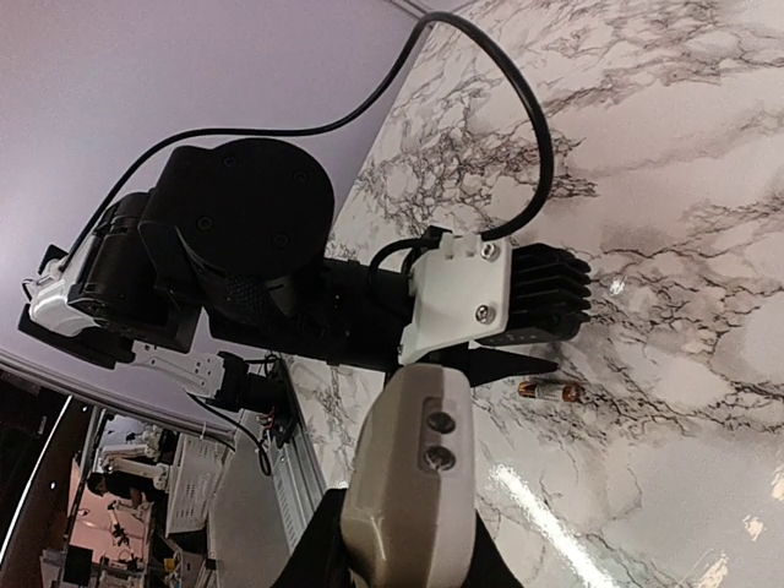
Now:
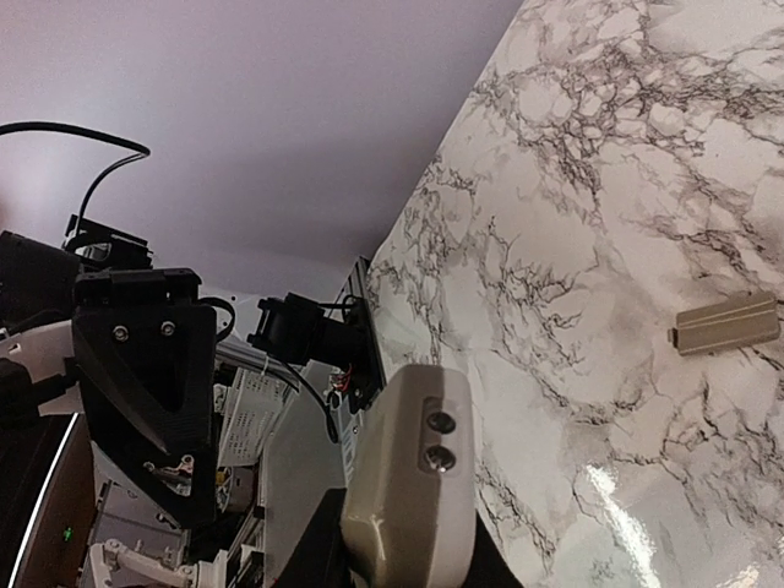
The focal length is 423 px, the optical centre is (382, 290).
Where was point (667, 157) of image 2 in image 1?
[470, 209]
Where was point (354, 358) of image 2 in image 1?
[276, 402]
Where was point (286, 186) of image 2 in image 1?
hidden
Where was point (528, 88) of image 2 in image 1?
[393, 173]
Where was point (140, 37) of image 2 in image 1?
[88, 141]
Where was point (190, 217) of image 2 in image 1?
hidden
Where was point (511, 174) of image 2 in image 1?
[379, 241]
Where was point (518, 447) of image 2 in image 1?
hidden
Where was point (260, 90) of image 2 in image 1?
hidden
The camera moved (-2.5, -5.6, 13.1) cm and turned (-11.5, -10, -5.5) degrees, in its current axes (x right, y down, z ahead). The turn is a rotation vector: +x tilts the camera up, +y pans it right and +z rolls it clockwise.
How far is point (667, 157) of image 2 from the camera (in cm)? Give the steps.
In image 1: (470, 209)
Lens distortion: too large to triangulate
Depth ≈ 22.5 cm
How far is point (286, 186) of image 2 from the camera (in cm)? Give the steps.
In image 1: hidden, so can't triangulate
Depth ≈ 67.1 cm
